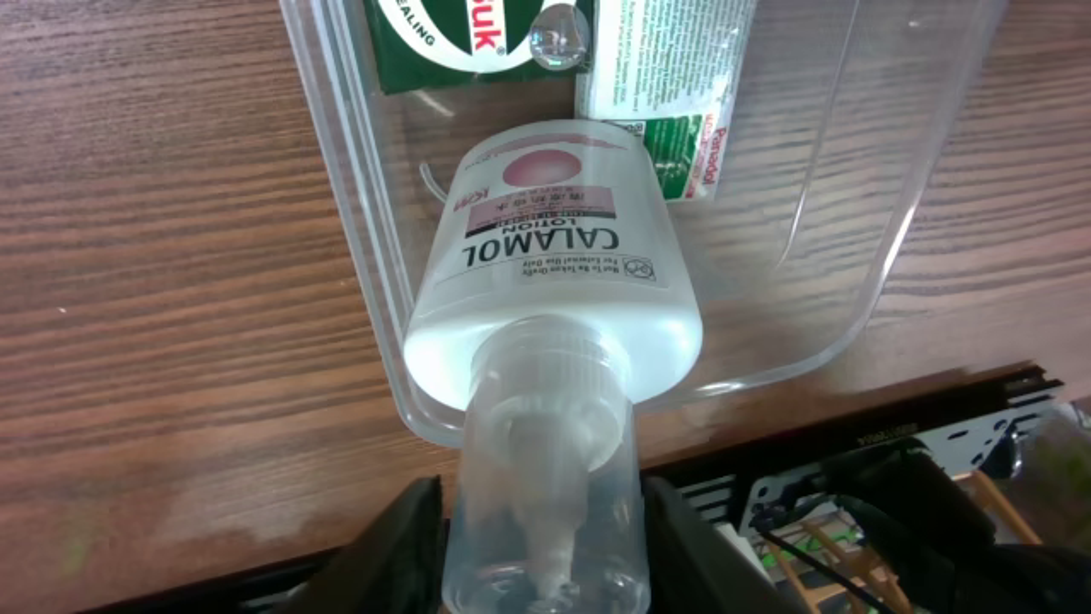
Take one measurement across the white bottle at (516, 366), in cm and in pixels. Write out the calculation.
Actual span ≈ 5.8 cm
Edge pixels: (408, 366), (691, 366)
Span in pixels = 691 - 408 = 283 px
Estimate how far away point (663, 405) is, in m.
0.312
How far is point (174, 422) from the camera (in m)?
0.238
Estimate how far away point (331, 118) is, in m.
0.183
